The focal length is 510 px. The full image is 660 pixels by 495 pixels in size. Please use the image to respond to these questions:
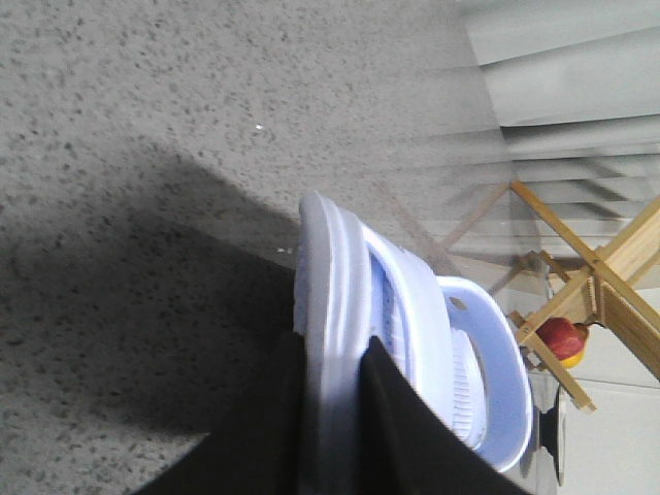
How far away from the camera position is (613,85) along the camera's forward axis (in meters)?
0.690

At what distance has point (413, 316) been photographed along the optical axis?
0.150 m

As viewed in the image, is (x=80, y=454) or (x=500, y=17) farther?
(x=500, y=17)

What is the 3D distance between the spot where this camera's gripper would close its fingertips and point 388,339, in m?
0.037

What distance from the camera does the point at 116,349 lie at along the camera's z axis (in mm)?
170

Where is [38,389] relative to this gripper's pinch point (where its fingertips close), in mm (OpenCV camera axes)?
(-83, 14, 31)

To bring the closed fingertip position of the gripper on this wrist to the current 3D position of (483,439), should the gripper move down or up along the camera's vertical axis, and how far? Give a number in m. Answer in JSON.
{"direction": "down", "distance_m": 0.061}

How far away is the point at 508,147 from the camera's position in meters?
0.937

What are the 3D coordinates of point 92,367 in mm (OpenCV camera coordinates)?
(-76, 45, 162)

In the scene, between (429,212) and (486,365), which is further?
(429,212)

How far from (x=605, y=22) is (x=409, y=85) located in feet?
0.999

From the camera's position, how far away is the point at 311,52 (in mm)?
288

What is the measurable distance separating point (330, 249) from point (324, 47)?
0.216 metres

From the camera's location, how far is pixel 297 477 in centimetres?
9.1

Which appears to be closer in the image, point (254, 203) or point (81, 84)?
point (81, 84)

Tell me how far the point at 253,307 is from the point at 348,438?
14.7 cm

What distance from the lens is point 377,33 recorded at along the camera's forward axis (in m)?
0.375

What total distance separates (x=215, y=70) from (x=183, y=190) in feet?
0.182

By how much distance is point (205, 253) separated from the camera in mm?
208

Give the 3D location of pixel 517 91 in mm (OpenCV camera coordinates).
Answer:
(269, -196, 739)

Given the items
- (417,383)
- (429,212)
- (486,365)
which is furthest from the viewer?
(429,212)

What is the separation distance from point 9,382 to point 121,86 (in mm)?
97

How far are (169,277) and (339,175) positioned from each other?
15.1 cm

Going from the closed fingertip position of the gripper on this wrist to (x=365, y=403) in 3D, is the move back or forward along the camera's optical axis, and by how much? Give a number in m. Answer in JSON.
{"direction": "back", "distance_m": 0.024}

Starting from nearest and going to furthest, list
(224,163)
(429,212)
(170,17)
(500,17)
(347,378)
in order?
(347,378), (170,17), (224,163), (429,212), (500,17)

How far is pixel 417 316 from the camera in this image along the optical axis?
0.151 m

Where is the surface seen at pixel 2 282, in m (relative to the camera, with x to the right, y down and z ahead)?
(-0.089, 0.015, 0.139)
